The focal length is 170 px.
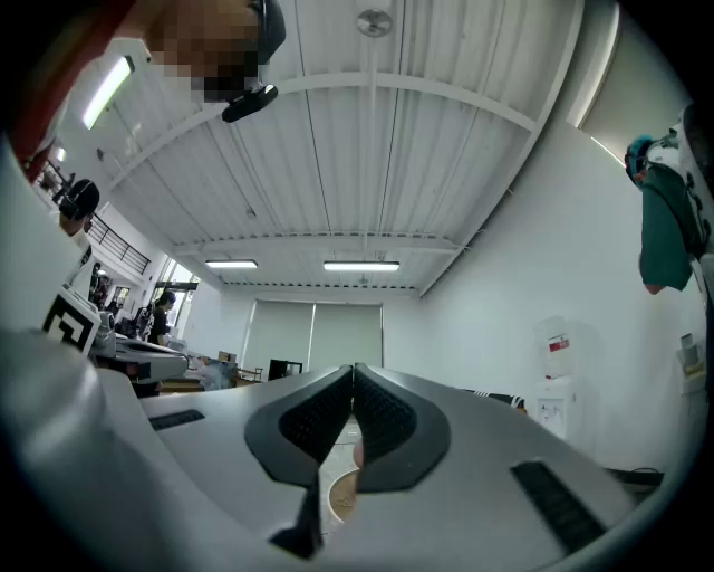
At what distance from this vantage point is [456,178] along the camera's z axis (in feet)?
4.849

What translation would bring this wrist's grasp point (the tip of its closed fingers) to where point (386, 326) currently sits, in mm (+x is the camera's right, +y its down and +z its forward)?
(669, 875, 3476)

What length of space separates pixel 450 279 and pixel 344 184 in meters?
2.192

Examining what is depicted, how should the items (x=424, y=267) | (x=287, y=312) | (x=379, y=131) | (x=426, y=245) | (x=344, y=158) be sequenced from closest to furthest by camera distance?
(x=379, y=131) < (x=344, y=158) < (x=426, y=245) < (x=424, y=267) < (x=287, y=312)

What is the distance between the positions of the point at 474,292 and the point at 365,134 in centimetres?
222.0

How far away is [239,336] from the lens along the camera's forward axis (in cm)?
358.2

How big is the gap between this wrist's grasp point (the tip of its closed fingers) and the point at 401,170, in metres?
1.933

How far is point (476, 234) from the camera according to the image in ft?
6.273

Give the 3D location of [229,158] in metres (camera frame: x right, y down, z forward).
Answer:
(-1.407, -1.400, 1.342)

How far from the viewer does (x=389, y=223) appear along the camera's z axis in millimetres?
2179

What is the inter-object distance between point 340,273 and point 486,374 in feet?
9.484

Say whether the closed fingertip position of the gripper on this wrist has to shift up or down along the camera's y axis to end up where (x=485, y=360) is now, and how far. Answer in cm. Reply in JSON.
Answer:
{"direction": "down", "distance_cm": 85.7}

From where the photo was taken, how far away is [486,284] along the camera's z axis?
174.1 centimetres

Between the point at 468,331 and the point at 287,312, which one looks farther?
the point at 287,312

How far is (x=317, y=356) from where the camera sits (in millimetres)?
3491

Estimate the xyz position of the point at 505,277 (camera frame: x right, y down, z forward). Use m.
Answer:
(1.585, -0.070, 1.441)

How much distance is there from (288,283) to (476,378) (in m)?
4.035

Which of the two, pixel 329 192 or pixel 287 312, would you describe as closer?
pixel 329 192

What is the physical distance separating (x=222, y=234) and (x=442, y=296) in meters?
4.080

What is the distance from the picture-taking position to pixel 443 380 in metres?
2.473

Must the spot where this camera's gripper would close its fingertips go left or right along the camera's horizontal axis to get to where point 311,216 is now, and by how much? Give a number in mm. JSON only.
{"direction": "left", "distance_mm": 595}

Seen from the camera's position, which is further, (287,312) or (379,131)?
(287,312)

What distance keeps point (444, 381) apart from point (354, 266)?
7.972ft

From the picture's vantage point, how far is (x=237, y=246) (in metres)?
2.522

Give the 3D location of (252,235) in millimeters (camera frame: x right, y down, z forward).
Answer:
(-1720, -816, 2491)

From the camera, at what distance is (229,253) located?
282.8cm

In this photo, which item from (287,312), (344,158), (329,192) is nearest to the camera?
(344,158)
